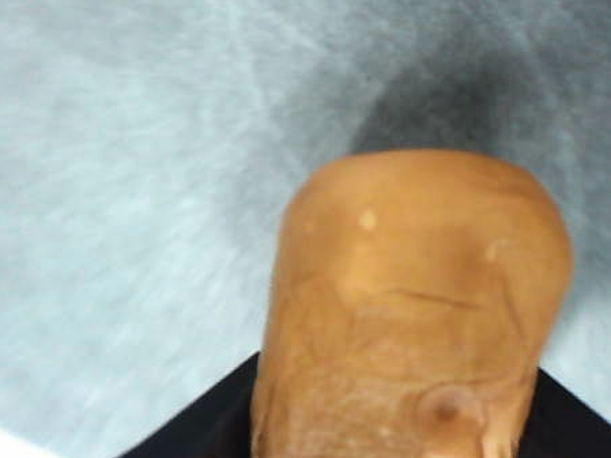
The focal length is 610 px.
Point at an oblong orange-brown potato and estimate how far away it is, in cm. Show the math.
Position in the image: (423, 269)
Endpoints: (266, 335), (533, 378)
Span in pixels = sqrt((533 - 266)^2 + (378 - 335)^2) = 270 px
Physical span: about 4.1 cm
Distance from the camera = focal length * physical span / span in pixels = 610 * 4.1 / 270 = 9.3 cm
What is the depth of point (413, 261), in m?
0.087
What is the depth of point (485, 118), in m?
0.124
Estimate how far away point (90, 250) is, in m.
0.148
